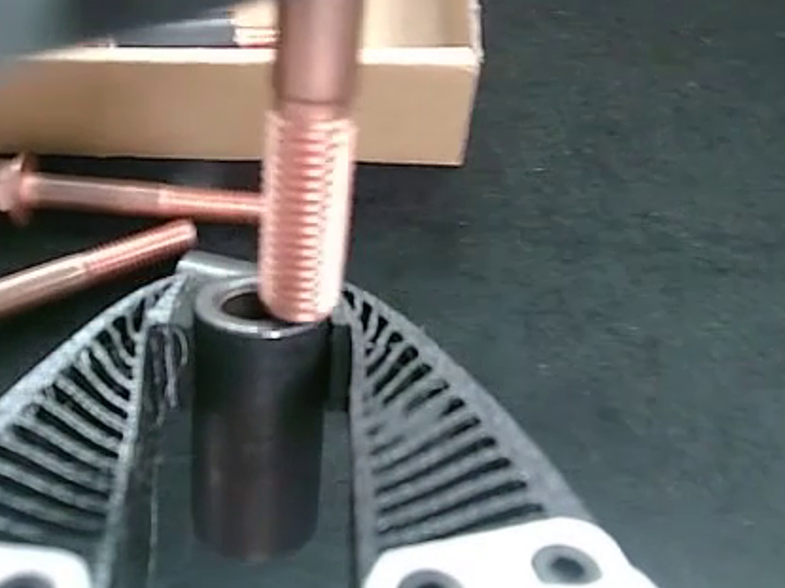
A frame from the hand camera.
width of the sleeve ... 2 centimeters
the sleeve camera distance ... 12 centimeters
